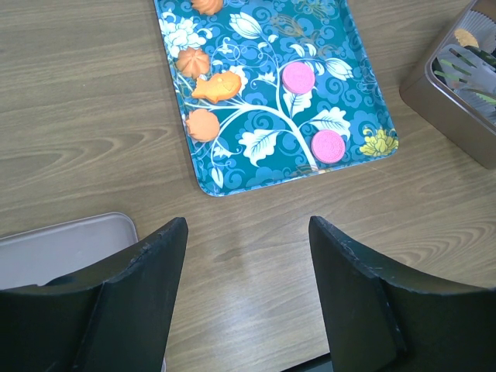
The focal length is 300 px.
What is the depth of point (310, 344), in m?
0.334
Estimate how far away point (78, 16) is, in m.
0.374
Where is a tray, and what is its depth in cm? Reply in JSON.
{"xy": [252, 39], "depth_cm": 40.3}
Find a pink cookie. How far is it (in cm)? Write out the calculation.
Pixel: (298, 77)
Opposite edges: (286, 66), (310, 90)
Span in pixels = √((310 − 286)² + (90 − 66)²) = 34 px
Physical span ≈ 4.4 cm
Depth = focal length × physical span / span in pixels = 300 × 4.4 / 34 = 38.8 cm
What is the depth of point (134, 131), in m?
0.353
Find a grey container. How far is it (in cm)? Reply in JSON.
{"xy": [422, 92], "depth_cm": 39.5}
